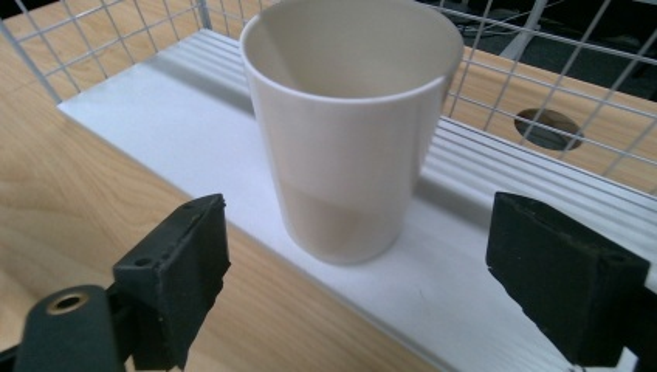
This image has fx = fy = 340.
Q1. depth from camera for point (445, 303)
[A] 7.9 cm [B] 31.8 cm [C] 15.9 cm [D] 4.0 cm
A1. [C] 15.9 cm

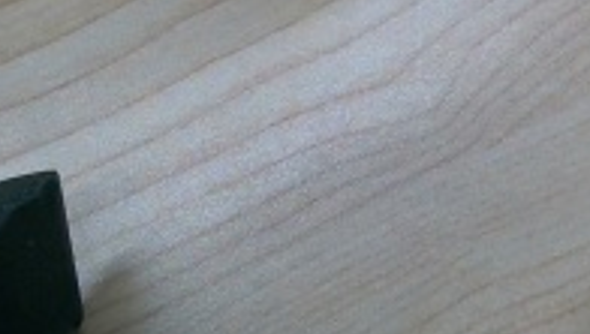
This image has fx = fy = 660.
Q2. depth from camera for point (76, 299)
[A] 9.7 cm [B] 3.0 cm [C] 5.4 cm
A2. [A] 9.7 cm

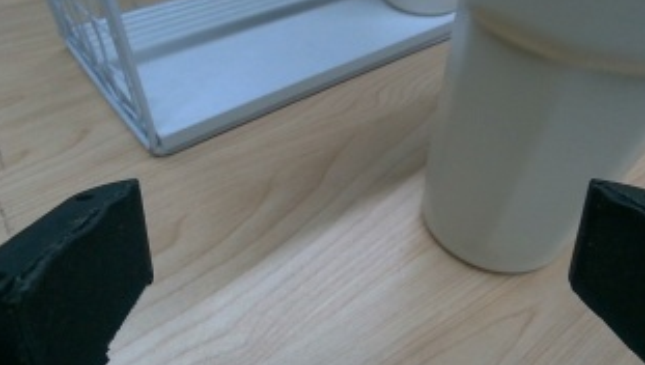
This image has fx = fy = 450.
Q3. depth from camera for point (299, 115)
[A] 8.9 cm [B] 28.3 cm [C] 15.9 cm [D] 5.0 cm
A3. [B] 28.3 cm

